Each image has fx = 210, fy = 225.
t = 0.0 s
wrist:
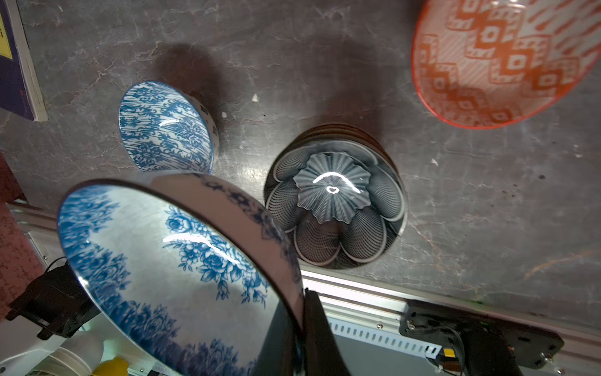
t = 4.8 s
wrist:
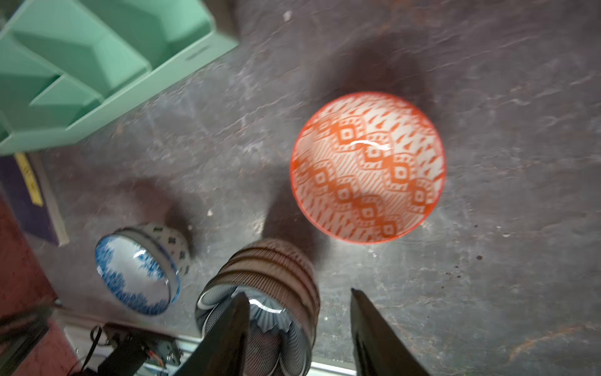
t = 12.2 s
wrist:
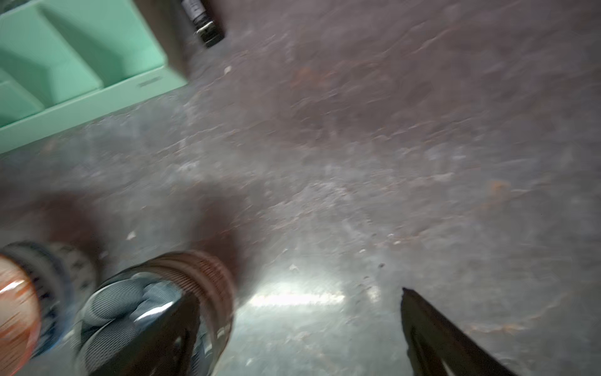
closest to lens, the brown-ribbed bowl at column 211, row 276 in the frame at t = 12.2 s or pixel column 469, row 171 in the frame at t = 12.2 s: the brown-ribbed bowl at column 211, row 276 in the frame at t = 12.2 s
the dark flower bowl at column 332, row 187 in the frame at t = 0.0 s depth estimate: 212 mm
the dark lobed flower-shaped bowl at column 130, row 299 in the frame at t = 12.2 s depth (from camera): 195 mm
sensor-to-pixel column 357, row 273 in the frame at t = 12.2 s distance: 255 mm
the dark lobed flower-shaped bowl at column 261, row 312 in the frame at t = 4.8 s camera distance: 239 mm
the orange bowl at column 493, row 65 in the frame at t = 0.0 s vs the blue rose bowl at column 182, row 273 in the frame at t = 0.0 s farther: the orange bowl
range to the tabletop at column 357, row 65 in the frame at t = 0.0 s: 219 mm
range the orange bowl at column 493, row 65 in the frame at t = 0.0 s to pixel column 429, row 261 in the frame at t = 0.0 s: 225 mm
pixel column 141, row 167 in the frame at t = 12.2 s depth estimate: 280 mm
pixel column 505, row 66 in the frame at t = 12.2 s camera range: 241 mm
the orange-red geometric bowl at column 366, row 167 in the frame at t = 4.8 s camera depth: 213 mm
